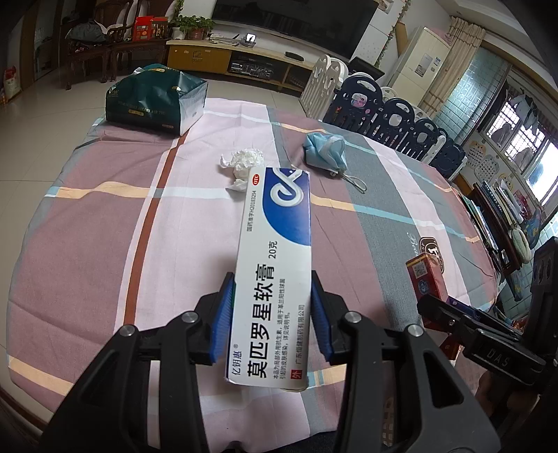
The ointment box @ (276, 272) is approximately 0.04 m in width.
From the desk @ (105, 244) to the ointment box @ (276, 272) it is 0.16 m.
